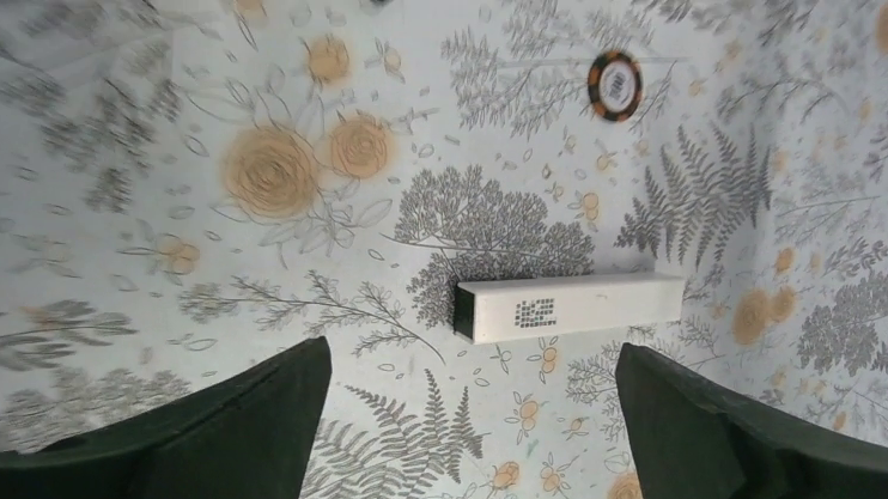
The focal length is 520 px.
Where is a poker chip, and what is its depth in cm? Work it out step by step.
Pixel: (613, 78)
Opposite edges: (615, 50), (615, 121)
Size in pixels = 121 − 50 = 71 px
Physical size ≈ 3.9 cm
Depth = focal length × physical size ÷ size in pixels = 520 × 3.9 ÷ 71 = 28.6 cm
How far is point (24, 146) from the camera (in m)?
0.18
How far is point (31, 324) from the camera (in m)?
0.20
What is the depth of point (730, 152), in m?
0.36
